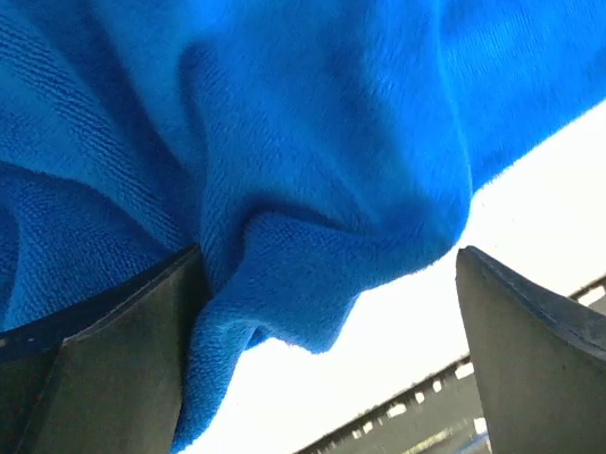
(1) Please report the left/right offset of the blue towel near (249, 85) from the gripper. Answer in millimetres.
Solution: 21 mm left.
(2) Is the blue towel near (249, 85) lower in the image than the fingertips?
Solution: No.
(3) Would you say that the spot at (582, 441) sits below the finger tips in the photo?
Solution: Yes.
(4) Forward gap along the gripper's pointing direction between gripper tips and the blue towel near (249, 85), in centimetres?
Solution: 2.0 cm.
